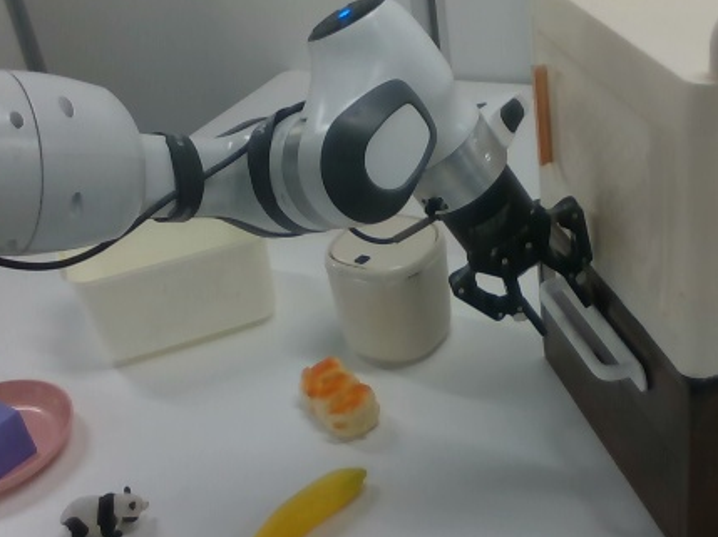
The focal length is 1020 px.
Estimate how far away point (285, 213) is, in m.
0.782
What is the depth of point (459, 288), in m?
0.914
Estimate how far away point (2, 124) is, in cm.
55.3
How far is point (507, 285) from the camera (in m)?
0.915
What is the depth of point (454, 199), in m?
0.833
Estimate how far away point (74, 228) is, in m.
0.593
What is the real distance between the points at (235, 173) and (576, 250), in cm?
31.6
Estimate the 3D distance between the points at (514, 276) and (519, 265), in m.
0.012
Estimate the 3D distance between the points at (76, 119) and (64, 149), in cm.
2.1
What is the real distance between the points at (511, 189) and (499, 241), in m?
0.045
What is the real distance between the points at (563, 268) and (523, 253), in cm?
4.3
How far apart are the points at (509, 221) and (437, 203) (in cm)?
6.6
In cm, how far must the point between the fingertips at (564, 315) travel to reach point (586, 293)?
3.2
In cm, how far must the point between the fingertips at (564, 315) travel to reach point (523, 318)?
4.4
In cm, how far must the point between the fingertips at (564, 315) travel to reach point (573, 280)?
4.6
